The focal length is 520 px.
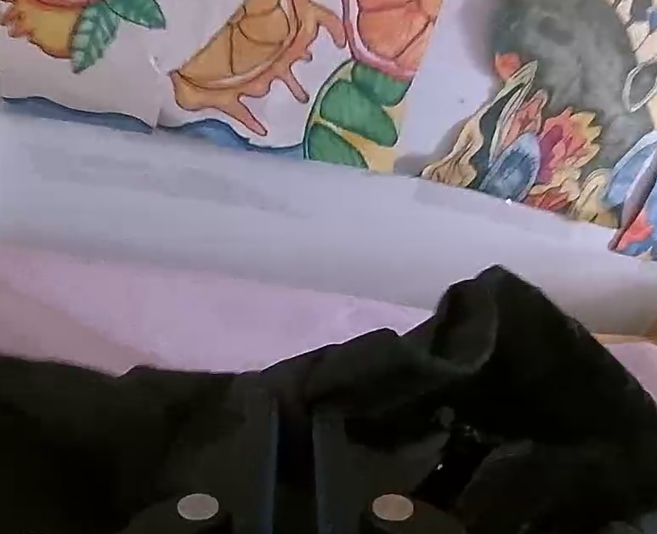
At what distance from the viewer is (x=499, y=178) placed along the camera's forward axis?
390 millimetres

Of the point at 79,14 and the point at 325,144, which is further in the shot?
the point at 325,144

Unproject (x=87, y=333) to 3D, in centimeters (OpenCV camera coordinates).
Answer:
(-12.0, 3.4, 23.8)

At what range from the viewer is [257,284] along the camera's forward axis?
0.329m

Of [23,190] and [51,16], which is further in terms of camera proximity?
[23,190]

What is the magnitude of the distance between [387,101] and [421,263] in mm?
147

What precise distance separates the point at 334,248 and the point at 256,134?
11.5 centimetres

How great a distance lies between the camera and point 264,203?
353 millimetres

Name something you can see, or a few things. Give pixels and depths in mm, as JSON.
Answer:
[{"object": "pink bedsheet", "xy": [30, 308], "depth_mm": 230}]

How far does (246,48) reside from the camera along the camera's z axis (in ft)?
0.903

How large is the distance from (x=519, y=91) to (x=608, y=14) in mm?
97

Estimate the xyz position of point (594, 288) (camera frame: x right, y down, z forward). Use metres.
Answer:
(0.284, 0.023, 0.503)

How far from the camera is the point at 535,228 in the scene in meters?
0.431

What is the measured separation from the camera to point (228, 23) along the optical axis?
0.263 metres

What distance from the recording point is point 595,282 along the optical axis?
0.498 m

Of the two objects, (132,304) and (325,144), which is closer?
(132,304)

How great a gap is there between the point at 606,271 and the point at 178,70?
453 mm

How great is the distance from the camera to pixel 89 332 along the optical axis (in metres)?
0.240
